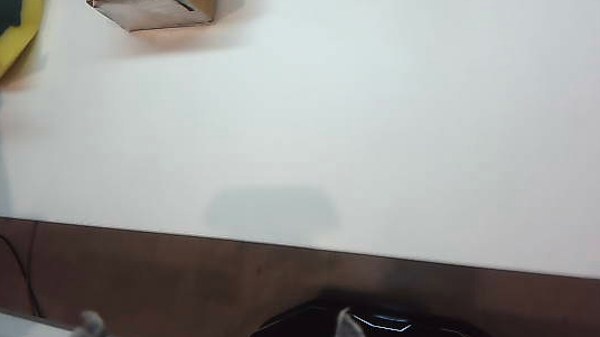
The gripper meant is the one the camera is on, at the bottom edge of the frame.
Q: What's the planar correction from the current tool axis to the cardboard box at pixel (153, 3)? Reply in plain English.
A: Shift 3.6 in to the left and 2.0 in down.
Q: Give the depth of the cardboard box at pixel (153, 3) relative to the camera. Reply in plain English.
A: The cardboard box sits about 16.2 in away.
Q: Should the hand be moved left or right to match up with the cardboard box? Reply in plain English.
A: Left, judging by the image.
